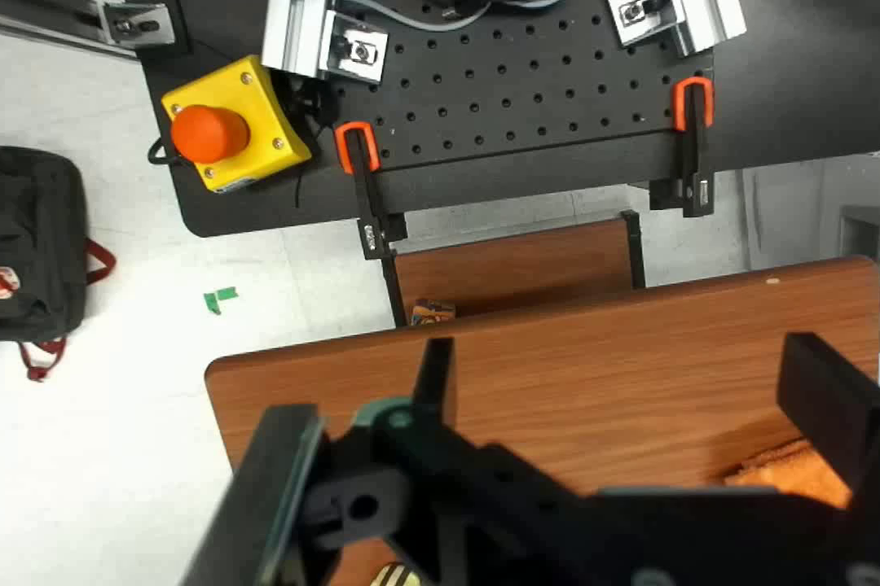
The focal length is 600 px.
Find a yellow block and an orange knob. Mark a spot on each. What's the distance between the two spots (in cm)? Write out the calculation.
Yellow block: at (236, 88), depth: about 43.9 cm
Orange knob: at (210, 129), depth: about 41.5 cm
Gap in the image plane: about 3.7 cm
Depth gap = 43.9 - 41.5 = 2.4 cm
Total distance = sqrt(gap in the image plane^2 + depth gap^2) = sqrt(3.7^2 + 2.4^2) = 4.4 cm
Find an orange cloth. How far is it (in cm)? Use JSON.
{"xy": [790, 466], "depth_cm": 53.7}
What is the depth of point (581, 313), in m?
0.528
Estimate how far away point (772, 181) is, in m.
1.011
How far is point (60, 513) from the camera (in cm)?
141.9
